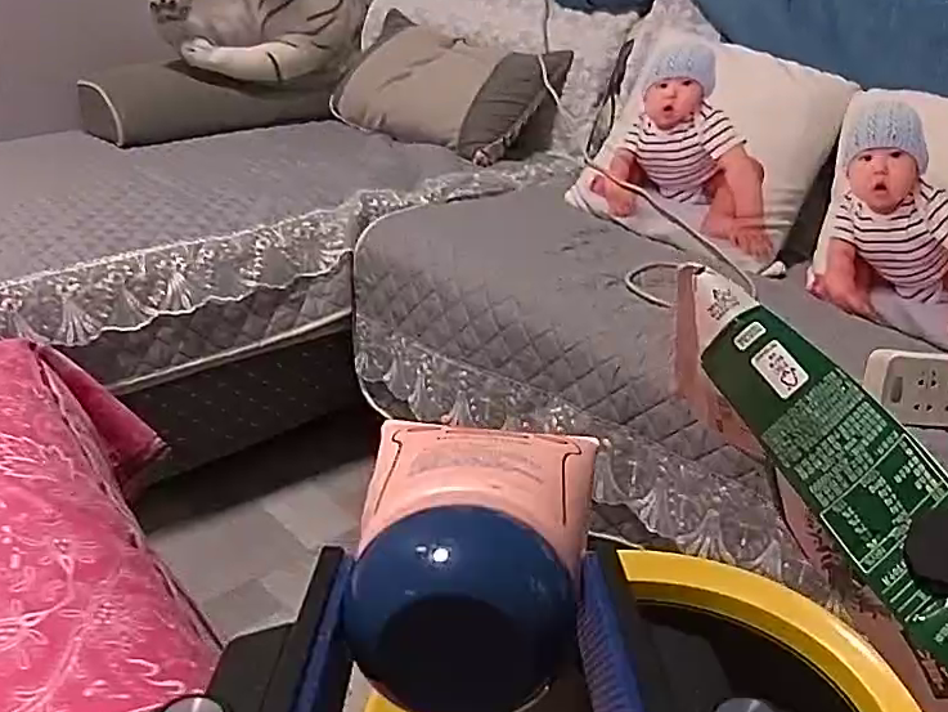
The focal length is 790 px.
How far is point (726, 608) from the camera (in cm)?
40.7
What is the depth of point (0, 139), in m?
1.610
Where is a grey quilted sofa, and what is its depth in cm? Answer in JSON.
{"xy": [88, 238], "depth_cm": 105.3}
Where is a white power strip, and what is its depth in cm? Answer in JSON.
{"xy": [937, 380], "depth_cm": 74.7}
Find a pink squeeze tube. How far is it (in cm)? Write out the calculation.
Pixel: (493, 477)
Edge pixels: (372, 478), (589, 505)
Apparent size = √((589 - 372)² + (505 - 478)²) = 219 px
Real size ≈ 3.6 cm
Depth = focal length × real size / apparent size = 790 × 3.6 / 219 = 13.0 cm
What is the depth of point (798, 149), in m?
1.171
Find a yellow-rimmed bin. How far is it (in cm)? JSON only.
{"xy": [795, 599], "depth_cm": 39.7}
